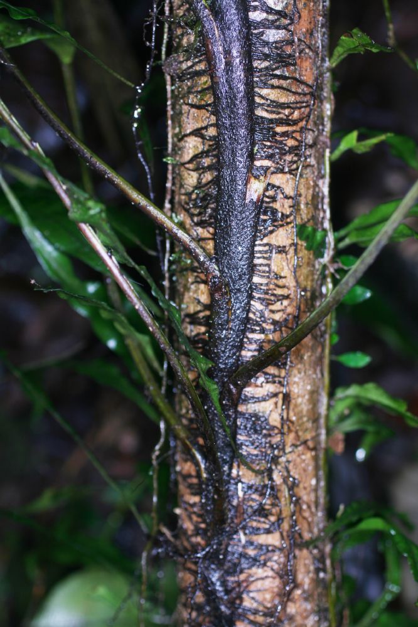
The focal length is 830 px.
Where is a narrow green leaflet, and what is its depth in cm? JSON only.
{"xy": [114, 319], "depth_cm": 45.2}
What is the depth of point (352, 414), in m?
0.517
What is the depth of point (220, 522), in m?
0.431
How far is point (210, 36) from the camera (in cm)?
36.9
